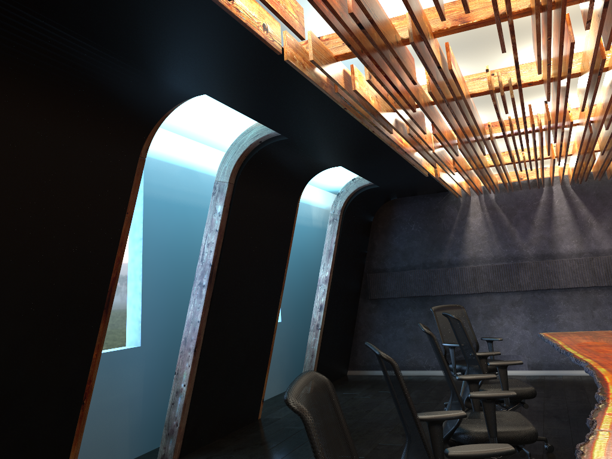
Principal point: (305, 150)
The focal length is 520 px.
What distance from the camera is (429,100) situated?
4699 millimetres

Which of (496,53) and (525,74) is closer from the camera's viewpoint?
(525,74)

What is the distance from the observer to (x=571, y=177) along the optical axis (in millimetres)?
8044

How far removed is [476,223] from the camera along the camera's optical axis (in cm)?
908

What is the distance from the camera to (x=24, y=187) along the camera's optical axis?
3.34m

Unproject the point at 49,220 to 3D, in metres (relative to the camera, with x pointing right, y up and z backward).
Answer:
(-1.73, -0.47, -3.52)

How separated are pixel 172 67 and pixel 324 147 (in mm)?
2586

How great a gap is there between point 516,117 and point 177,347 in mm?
4484

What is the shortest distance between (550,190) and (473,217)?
4.33 feet

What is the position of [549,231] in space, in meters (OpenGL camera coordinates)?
(3.99, -1.32, -8.59)

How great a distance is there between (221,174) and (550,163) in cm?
484

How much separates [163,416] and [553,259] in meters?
6.31

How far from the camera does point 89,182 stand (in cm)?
380

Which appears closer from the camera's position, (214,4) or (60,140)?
(214,4)

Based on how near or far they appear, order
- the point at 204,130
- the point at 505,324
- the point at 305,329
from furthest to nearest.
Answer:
1. the point at 305,329
2. the point at 505,324
3. the point at 204,130

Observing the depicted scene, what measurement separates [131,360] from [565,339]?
4678 mm

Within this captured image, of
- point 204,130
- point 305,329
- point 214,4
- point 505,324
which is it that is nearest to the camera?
point 214,4

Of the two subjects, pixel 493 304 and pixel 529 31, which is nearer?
pixel 529 31

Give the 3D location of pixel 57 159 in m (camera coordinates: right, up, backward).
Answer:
(-1.68, -0.06, -3.54)

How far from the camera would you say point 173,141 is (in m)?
6.66

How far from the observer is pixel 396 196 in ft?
31.2

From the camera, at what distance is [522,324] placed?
8.47 metres

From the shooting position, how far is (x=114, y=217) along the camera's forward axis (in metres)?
4.04
